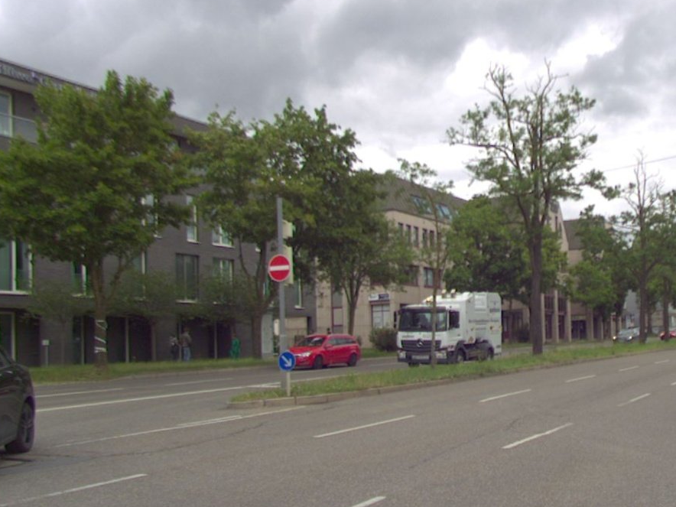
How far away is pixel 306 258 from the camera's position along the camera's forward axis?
4477 centimetres

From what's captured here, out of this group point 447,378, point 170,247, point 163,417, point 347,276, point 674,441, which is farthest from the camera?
point 170,247

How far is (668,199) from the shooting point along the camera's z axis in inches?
2280

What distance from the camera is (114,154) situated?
84.2 feet

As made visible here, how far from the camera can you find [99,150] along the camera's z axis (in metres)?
27.5

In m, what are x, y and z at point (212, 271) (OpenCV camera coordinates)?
(-6.92, 1.05, 45.97)

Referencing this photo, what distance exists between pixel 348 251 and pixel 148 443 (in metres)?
25.2

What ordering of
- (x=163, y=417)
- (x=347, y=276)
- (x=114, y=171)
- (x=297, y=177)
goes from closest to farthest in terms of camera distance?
1. (x=163, y=417)
2. (x=114, y=171)
3. (x=297, y=177)
4. (x=347, y=276)

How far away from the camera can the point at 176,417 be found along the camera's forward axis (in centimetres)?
1443

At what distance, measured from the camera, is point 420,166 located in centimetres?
2271

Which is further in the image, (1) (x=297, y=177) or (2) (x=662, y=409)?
(1) (x=297, y=177)

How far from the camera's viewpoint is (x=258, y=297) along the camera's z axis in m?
36.8

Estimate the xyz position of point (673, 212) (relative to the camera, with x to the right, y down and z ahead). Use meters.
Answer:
(21.34, -2.70, 46.20)

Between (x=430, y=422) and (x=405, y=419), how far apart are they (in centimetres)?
60

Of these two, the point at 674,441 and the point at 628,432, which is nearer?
the point at 674,441

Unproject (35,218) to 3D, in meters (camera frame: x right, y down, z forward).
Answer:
(-8.81, -0.93, 25.13)

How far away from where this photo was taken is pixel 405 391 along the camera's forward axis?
62.2ft

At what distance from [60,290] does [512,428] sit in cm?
2946

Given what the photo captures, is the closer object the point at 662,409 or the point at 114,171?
the point at 662,409

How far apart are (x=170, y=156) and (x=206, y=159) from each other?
22.6 feet

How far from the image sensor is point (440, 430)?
11063 millimetres

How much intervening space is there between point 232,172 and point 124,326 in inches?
674

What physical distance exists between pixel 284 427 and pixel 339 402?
4.28m
